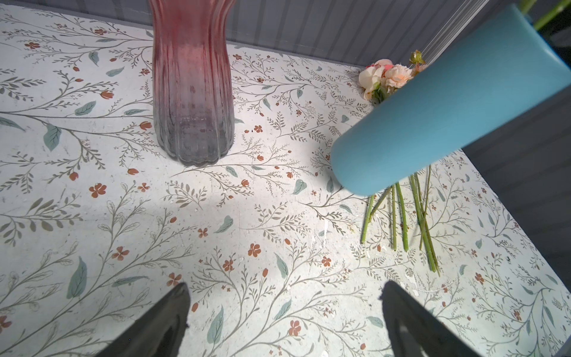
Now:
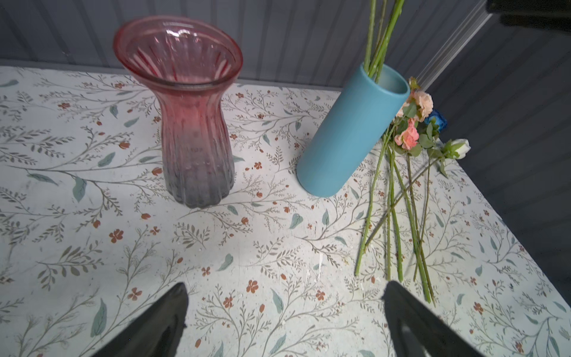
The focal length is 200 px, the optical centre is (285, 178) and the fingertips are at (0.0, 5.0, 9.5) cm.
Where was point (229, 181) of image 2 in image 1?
[229, 138]
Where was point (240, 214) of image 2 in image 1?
[240, 176]
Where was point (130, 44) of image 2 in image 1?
out of view
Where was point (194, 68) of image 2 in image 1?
out of view
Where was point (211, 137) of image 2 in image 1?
[214, 77]
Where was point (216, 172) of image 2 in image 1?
[217, 122]
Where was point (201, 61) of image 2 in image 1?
out of view
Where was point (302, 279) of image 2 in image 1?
[307, 244]
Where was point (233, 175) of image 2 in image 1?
[232, 134]
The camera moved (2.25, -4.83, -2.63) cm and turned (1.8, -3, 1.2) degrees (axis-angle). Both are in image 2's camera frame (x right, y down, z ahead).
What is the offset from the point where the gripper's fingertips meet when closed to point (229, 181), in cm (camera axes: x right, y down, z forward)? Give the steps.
Same point in image 1: (229, 138)
Lens distortion: small, but non-square pixels can throw off triangulation
Depth ≈ 31.2 cm
Right of the camera = (x - centre x) · depth / focal length = (229 - 285) · 31.2 / 200 = -8.7 cm
Down from the camera = (y - centre y) · depth / focal length = (181 - 178) · 31.2 / 200 = 0.5 cm
Offset = (right, down, depth) - fingertips = (-8.7, 0.5, 31.2) - (0.0, 5.0, 9.5) = (-8.7, -4.5, 21.7) cm
Would closing now pinch that exact spot? no
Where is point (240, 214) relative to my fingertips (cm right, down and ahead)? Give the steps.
Same point in image 1: (240, 176)
Lens distortion: small, but non-square pixels can throw off triangulation
Depth ≈ 33.7 cm
Right of the camera ≈ -7.5 cm
Down from the camera ≈ 5.7 cm
Offset = (right, down, depth) - fingertips = (-7.5, 5.7, 33.7) - (0.0, 5.0, 9.5) = (-7.5, 0.7, 24.2) cm
Would closing now pinch that exact spot? no
